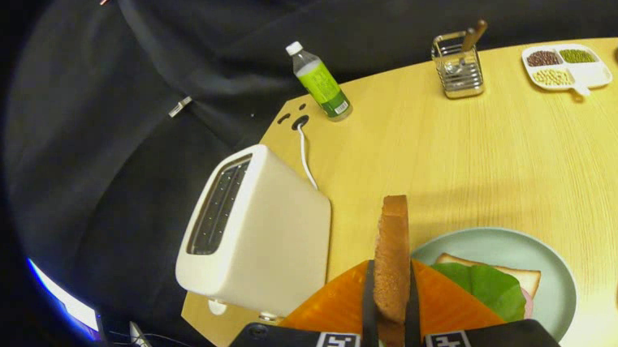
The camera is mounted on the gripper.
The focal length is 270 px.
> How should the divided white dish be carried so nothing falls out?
Keep it level and move slowly
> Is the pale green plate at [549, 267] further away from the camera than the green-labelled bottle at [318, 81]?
Nope.
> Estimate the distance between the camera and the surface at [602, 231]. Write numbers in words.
Fourteen centimetres.
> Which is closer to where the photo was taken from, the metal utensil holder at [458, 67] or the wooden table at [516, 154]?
The wooden table.
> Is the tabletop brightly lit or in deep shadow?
Brightly lit
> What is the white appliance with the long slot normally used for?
Toasting bread
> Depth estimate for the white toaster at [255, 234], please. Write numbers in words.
Twenty-six centimetres.
